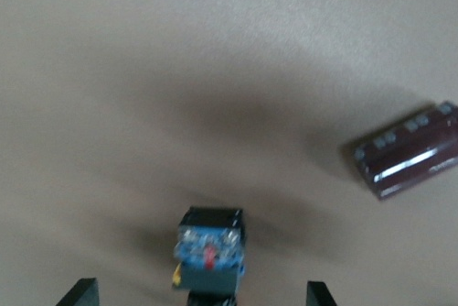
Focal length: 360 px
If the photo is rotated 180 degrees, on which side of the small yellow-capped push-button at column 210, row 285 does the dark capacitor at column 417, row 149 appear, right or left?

left

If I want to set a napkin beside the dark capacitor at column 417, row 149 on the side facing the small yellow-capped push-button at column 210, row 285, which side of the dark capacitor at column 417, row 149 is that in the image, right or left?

left

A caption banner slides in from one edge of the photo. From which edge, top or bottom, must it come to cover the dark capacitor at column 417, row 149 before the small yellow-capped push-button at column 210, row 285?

top

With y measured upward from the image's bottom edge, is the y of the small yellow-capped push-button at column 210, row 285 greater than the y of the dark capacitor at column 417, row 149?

no

